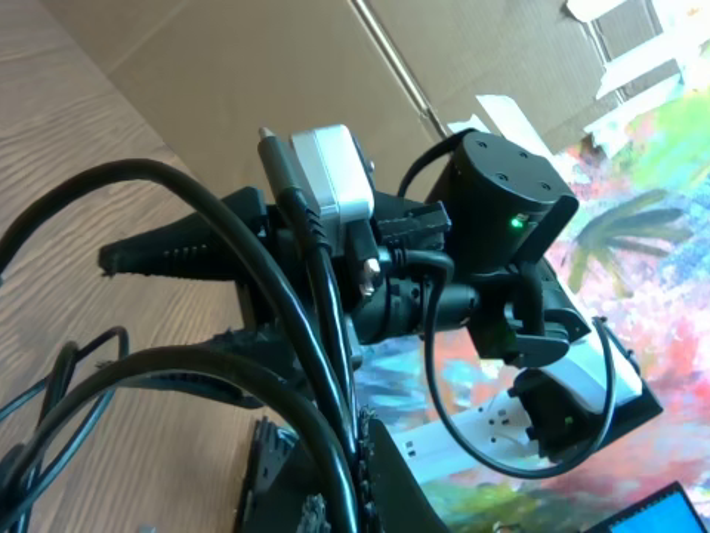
3D dist the surface at (130, 409) to the surface at (203, 46): 24.1 inches.
camera proximity the surface at (130, 409) vs the surface at (484, 326): The surface at (484, 326).
the surface at (414, 436) camera distance: 20.5 inches.
camera proximity the surface at (697, 295) vs the surface at (509, 91): The surface at (509, 91).
closer one (the surface at (203, 46), the surface at (122, 428)): The surface at (122, 428).
the surface at (697, 295) distance from the surface at (414, 436): 37.5 inches.
